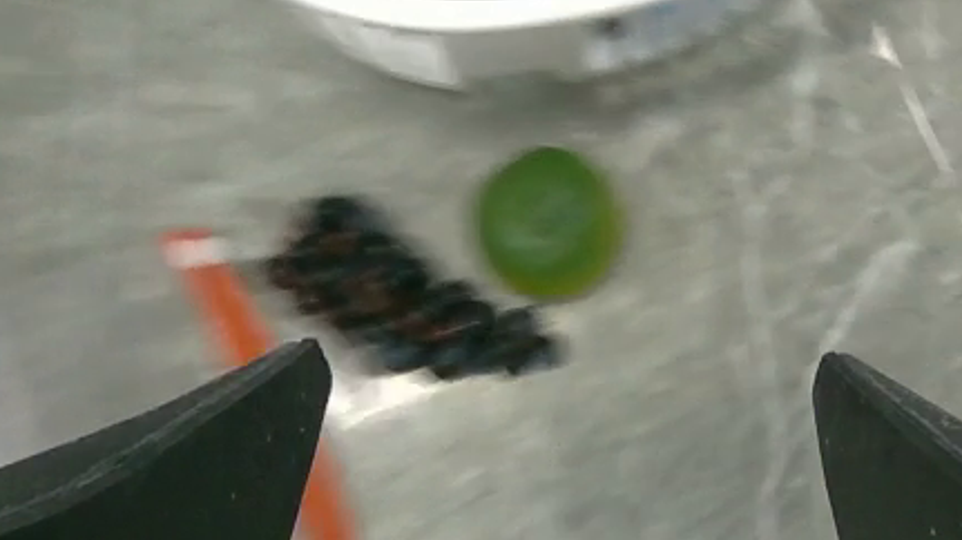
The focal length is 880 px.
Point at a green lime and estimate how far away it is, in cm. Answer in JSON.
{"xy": [547, 215], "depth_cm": 41.2}
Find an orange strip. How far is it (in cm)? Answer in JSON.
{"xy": [190, 248], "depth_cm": 45.5}
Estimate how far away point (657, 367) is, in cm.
45.9
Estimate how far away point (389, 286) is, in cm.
42.7
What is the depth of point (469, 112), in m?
0.473
